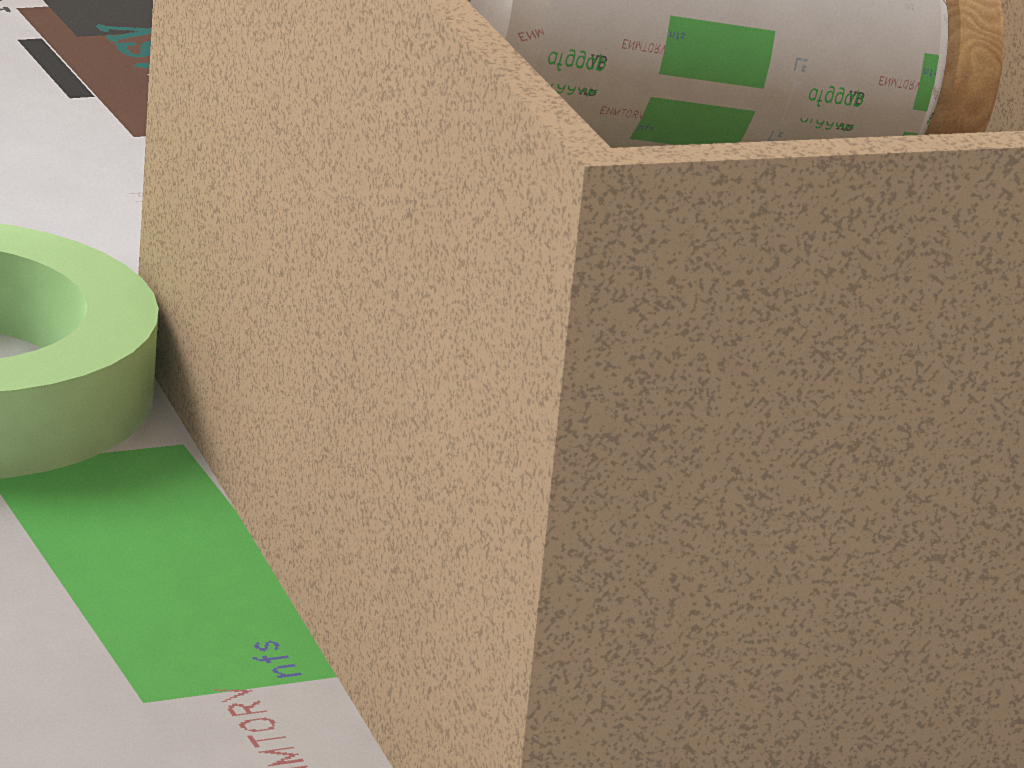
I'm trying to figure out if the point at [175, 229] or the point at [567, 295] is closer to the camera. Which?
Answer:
the point at [567, 295]
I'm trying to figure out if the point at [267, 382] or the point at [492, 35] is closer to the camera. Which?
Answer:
the point at [492, 35]
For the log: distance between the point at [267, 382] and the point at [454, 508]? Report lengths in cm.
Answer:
13.5 centimetres
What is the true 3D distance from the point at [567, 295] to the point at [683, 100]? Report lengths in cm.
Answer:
14.6 centimetres
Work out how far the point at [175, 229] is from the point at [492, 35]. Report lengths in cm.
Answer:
23.2 centimetres
